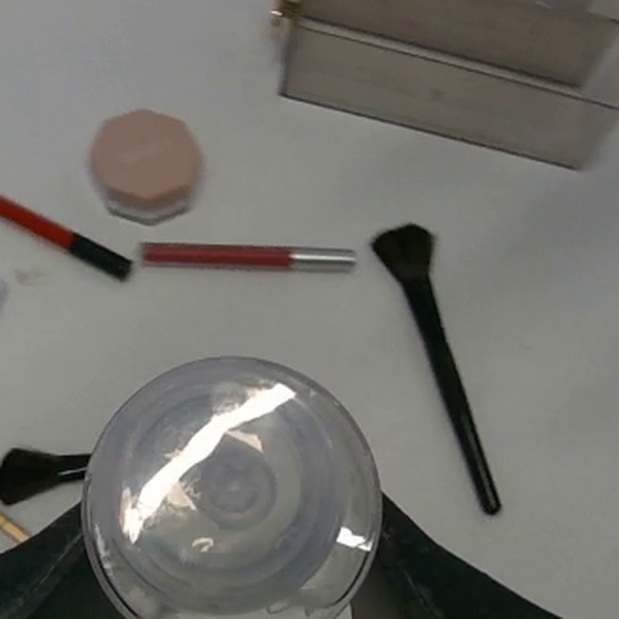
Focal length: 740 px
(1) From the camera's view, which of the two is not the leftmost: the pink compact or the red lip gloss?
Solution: The red lip gloss.
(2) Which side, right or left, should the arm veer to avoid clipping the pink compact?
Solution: Right.
